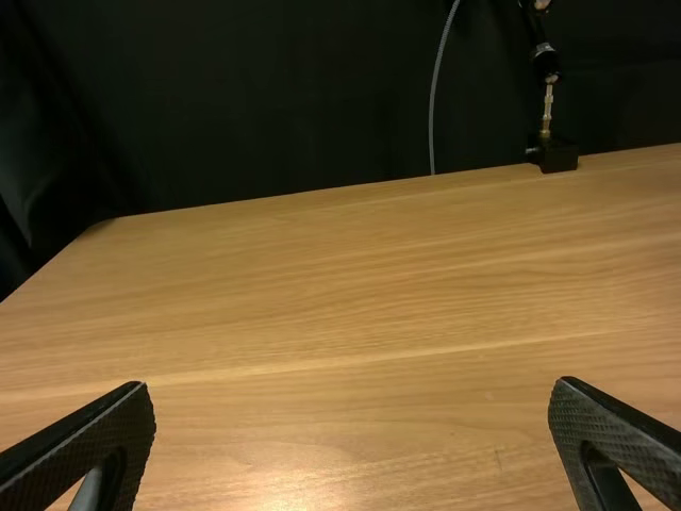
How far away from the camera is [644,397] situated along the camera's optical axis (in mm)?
250

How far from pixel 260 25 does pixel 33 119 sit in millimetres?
328

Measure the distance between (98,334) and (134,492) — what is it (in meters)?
0.364

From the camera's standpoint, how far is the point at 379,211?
0.526m

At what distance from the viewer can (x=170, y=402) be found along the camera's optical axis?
299 mm

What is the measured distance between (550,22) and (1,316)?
766 millimetres

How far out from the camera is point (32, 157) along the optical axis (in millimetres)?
546

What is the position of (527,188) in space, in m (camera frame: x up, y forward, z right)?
(0.081, 0.524, 0.232)

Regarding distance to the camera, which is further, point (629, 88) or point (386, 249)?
point (629, 88)

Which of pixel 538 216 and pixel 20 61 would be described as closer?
pixel 538 216

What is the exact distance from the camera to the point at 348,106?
2.096ft

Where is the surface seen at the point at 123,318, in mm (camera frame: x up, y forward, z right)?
(-63, 399, -213)

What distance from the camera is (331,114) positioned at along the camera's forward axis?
64.3 centimetres

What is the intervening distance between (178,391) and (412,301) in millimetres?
200

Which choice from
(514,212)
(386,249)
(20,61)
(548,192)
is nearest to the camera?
(386,249)

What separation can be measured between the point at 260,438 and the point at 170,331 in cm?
15.7

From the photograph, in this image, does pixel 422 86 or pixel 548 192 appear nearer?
pixel 548 192

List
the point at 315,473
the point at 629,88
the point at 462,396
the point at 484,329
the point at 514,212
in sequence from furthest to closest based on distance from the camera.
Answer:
the point at 629,88, the point at 514,212, the point at 484,329, the point at 462,396, the point at 315,473

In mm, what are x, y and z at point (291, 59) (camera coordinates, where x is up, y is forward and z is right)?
(284, 604, -77)

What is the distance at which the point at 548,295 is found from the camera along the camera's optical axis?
34.3 centimetres

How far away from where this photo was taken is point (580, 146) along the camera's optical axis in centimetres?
65.3

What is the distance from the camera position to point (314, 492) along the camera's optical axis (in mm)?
228

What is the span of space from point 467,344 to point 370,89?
45.1 centimetres
